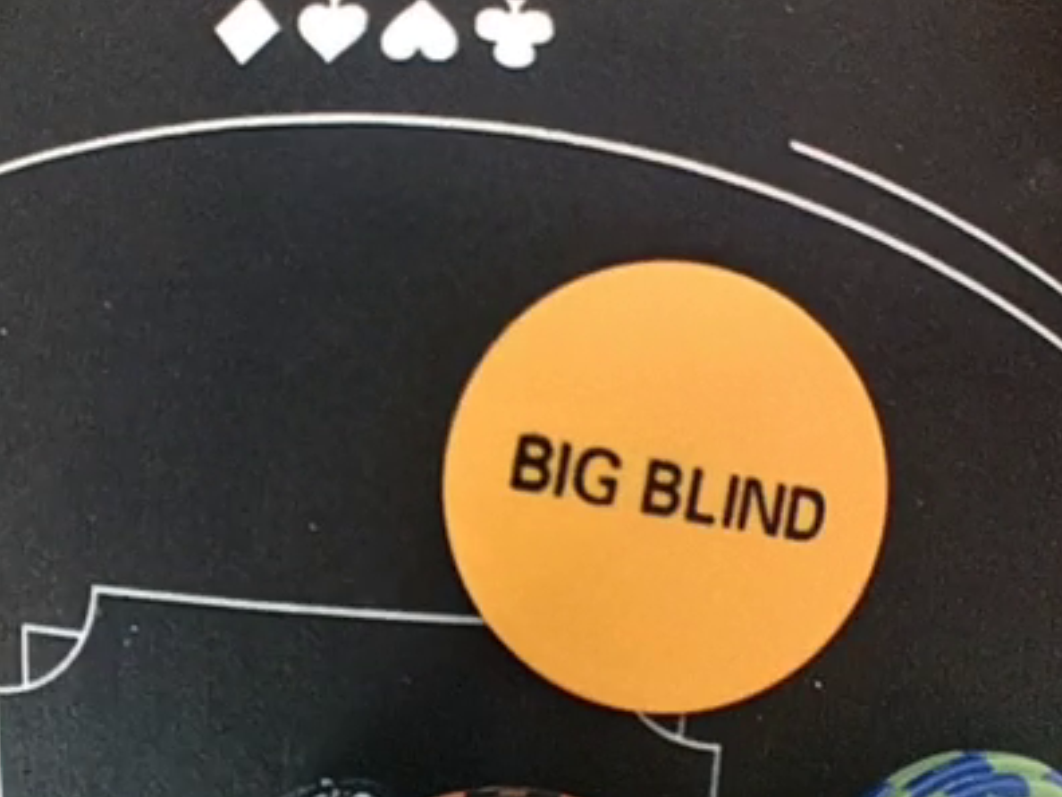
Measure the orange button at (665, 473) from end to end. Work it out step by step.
Actual span: about 4.9 cm
Opposite edges: (665, 261), (665, 712)
Span in the image = 712 - 261 = 451 px
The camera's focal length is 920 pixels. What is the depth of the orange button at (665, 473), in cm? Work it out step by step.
Distance = focal length * actual span / span in the image = 920 * 4.9 / 451 = 10.0 cm
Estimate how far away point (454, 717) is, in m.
0.098
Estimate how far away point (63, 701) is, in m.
0.097
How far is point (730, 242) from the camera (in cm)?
10.2
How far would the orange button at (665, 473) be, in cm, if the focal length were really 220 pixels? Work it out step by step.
Distance = focal length * actual span / span in the image = 220 * 4.9 / 451 = 2.4 cm
